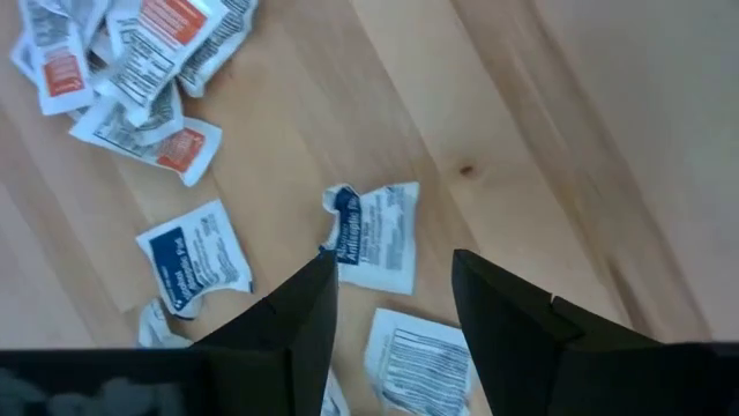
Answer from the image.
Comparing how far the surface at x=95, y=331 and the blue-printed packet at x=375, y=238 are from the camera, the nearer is the blue-printed packet at x=375, y=238.
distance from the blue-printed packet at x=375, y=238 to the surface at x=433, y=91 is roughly 6 centimetres
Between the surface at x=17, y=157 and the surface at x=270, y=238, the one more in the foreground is the surface at x=270, y=238.
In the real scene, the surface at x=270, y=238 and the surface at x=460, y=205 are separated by 8 centimetres, point to point.
